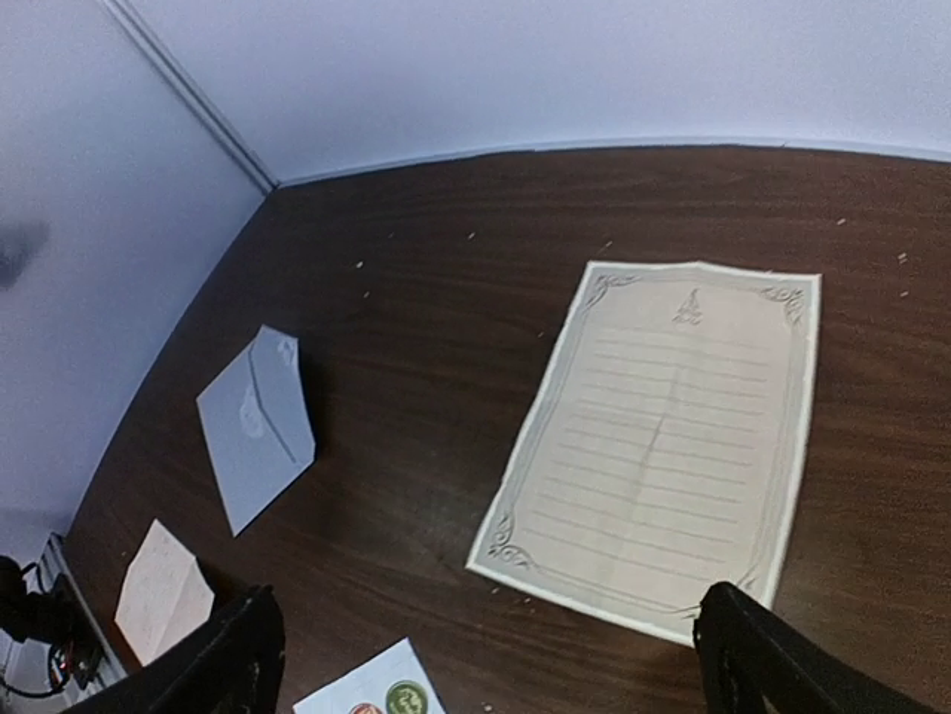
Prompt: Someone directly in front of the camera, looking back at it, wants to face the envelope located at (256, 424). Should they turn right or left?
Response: Right

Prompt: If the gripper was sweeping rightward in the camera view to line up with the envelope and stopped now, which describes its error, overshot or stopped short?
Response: Overshot

